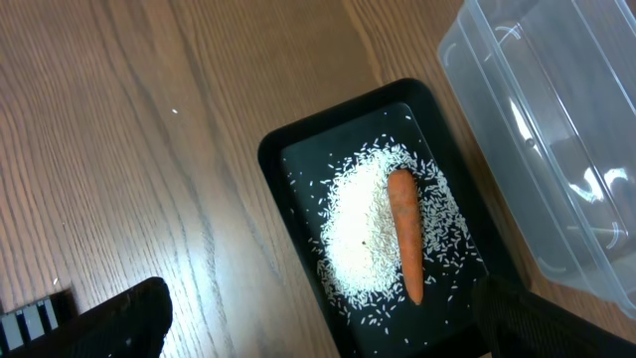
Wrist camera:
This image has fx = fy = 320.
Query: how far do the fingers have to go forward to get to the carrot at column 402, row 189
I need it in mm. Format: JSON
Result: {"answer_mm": 218}
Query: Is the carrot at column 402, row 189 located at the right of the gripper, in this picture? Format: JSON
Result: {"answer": true}
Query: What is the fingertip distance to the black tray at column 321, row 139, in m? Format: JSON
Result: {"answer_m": 0.270}
